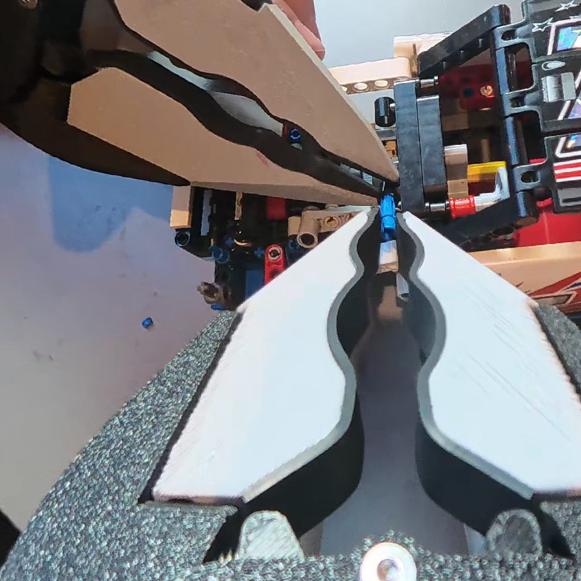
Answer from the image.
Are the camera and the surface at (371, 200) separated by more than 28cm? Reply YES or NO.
NO
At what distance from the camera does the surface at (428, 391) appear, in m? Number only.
0.08
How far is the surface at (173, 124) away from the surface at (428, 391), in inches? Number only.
5
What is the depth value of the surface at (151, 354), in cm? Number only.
23
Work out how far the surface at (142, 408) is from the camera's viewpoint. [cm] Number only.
8
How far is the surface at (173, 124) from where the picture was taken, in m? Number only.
0.16
